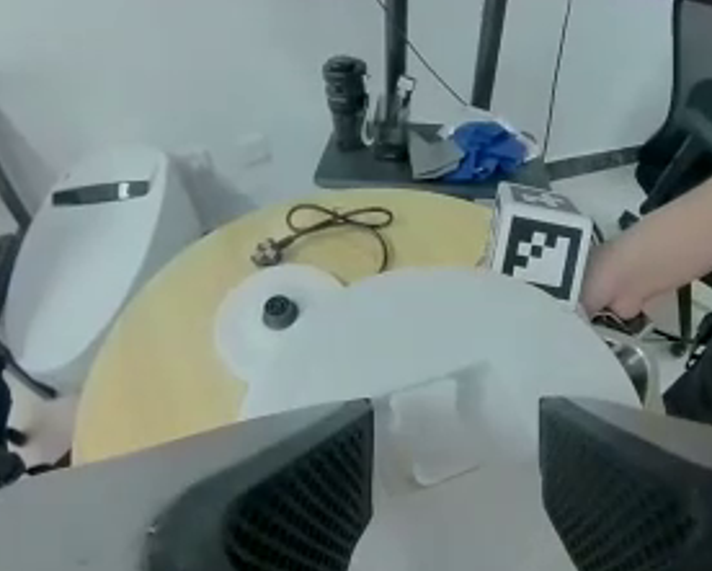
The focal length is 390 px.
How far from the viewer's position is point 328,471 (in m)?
0.086

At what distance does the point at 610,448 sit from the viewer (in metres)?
0.066

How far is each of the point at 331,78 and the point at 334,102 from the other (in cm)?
4.8

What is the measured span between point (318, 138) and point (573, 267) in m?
1.088

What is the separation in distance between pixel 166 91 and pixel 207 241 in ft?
2.423

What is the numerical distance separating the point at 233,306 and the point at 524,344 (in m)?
0.362

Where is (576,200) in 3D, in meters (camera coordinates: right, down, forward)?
(0.970, -0.352, 1.510)

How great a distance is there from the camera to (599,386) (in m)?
0.122

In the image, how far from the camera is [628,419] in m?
0.073

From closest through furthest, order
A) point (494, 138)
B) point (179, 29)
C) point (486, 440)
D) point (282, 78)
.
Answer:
point (486, 440) < point (494, 138) < point (179, 29) < point (282, 78)

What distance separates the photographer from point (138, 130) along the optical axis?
1043mm

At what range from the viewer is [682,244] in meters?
0.237

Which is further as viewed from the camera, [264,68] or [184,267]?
[264,68]

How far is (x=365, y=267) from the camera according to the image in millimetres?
469

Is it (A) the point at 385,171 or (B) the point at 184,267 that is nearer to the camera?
(B) the point at 184,267

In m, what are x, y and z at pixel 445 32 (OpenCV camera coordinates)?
(0.250, -0.770, 1.003)

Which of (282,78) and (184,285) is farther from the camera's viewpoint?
(282,78)

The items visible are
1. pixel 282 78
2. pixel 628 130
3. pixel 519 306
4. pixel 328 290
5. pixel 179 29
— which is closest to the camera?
pixel 519 306

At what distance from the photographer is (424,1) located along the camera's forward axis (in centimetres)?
92.0

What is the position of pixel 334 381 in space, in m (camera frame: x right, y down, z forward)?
(-0.008, 0.033, 0.138)

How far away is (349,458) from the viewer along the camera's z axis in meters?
0.095

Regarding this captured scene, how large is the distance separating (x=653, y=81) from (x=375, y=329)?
6.504 feet

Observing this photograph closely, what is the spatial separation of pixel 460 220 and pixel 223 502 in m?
0.492
